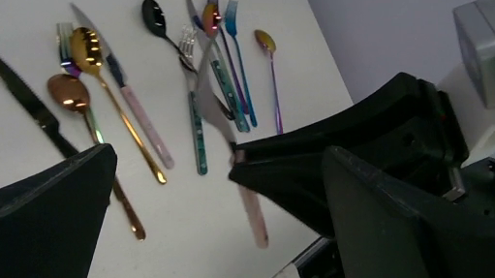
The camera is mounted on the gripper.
Should you shift left or right to be lined up with the black spoon at <154, 16>? Answer in JSON. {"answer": "left"}
How much more forward travel do the fingers need to be level with the black spoon at <154, 16>? Give it in cm. Answer in JSON. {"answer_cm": 33.6}
